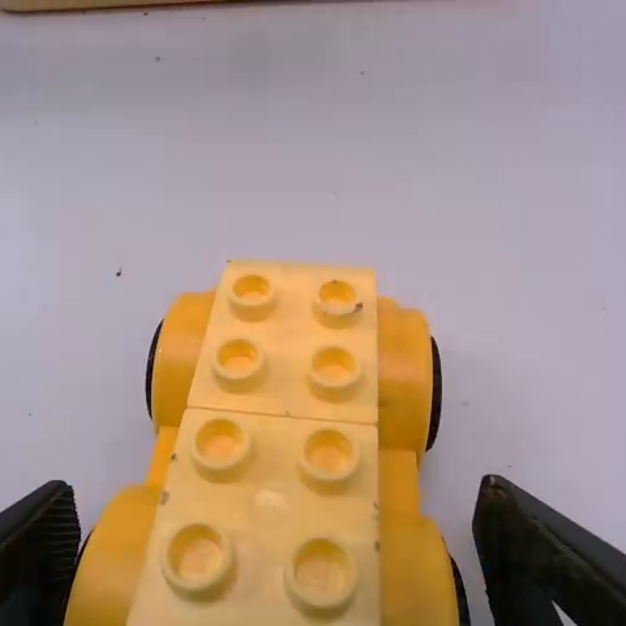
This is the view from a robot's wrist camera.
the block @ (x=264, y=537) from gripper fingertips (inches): 1.3
